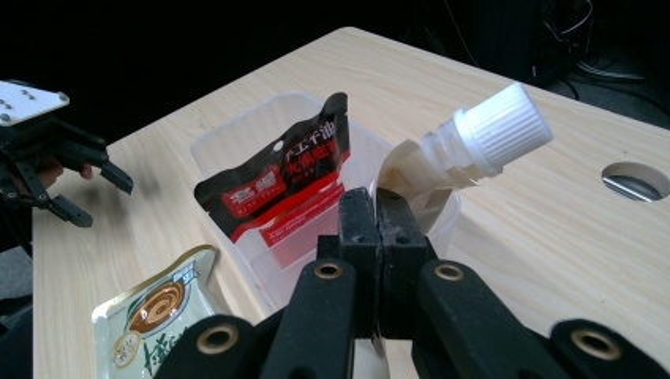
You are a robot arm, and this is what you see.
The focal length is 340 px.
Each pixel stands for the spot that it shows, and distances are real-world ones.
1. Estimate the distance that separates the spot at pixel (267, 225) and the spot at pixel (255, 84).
Approx. 40.4 cm.
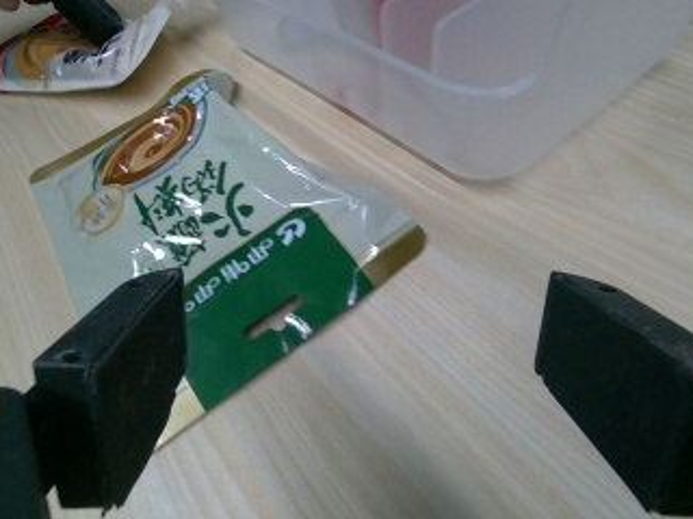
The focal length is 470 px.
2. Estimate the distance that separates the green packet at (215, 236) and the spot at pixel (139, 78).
Approx. 17.0 cm.
